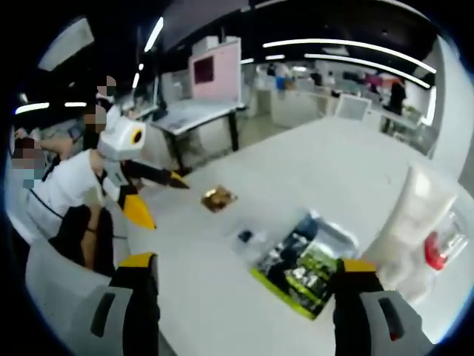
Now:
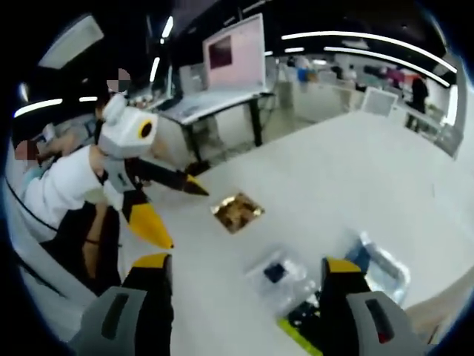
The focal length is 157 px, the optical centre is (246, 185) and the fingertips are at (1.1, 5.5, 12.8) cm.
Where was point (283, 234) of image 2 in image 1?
[253, 212]
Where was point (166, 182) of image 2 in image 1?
[154, 178]
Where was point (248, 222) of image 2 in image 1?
[225, 205]
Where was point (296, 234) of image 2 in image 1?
[262, 212]
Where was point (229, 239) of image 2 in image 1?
[211, 217]
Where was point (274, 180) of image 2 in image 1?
[246, 176]
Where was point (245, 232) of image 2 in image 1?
[223, 212]
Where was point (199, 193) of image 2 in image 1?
[183, 187]
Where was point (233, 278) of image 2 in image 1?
[213, 243]
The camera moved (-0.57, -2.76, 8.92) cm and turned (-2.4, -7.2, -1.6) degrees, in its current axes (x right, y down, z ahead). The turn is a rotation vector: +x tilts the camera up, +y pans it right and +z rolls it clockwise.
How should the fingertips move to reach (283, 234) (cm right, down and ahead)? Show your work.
Match in image 1: (253, 212)
Lens distortion: too large to triangulate
Depth by eye ≈ 19.8 cm
Right of the camera ≈ 4.9 cm
Down from the camera ≈ 6.6 cm
Offset = (right, down, depth) - fingertips = (4.9, 6.6, 19.8) - (1.1, 5.5, 12.8) = (3.8, 1.1, 7.0) cm
If I closed now, would that point be between the fingertips? no
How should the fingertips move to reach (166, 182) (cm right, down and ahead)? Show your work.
Match in image 1: (154, 178)
Lens distortion: too large to triangulate
Depth by eye ≈ 22.4 cm
Right of the camera ≈ -12.6 cm
Down from the camera ≈ -0.5 cm
Offset = (right, down, depth) - fingertips = (-12.6, -0.5, 22.4) - (1.1, 5.5, 12.8) = (-13.7, -6.0, 9.6) cm
If I closed now, would that point be between the fingertips? no
